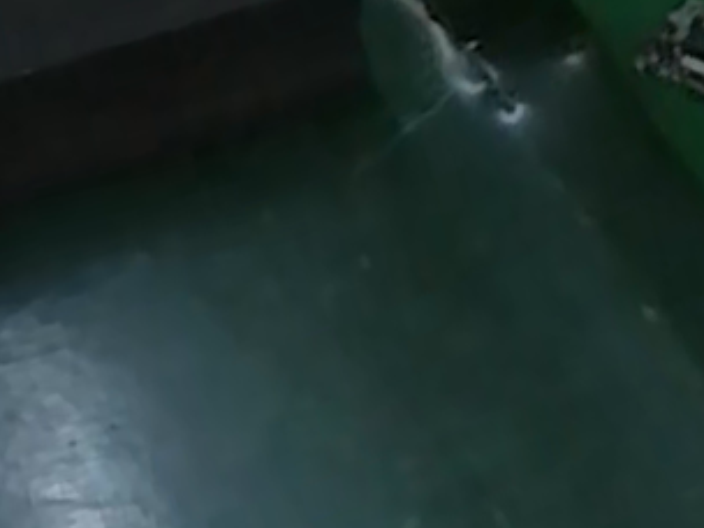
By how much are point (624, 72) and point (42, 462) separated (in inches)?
9.03

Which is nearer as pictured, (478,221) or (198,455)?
(198,455)

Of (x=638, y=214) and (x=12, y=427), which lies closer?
(x=12, y=427)

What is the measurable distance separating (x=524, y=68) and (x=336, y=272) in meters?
0.102

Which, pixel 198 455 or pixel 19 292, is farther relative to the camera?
pixel 19 292

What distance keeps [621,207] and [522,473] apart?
10.1cm

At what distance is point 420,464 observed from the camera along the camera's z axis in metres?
0.371

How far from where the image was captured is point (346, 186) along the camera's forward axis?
1.430 ft

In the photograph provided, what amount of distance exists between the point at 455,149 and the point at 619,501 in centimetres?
13.3

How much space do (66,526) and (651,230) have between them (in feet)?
0.643

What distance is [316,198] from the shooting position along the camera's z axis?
434 mm

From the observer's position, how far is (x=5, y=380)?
0.386m

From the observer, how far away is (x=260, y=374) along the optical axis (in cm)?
38.9

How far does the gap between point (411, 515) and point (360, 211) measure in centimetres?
10.8

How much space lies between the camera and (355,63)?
44.5 cm

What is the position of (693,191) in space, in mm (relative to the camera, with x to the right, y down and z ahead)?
(107, -23, 430)

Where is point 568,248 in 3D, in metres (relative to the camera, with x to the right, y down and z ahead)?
(0.065, -0.004, 0.413)

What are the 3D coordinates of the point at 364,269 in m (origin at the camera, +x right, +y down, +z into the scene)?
(0.004, 0.002, 0.412)

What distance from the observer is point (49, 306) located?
0.406m

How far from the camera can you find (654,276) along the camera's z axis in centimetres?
40.6

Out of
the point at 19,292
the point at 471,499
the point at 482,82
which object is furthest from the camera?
the point at 482,82

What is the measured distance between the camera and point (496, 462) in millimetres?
372

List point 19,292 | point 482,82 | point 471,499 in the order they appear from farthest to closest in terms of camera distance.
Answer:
point 482,82
point 19,292
point 471,499
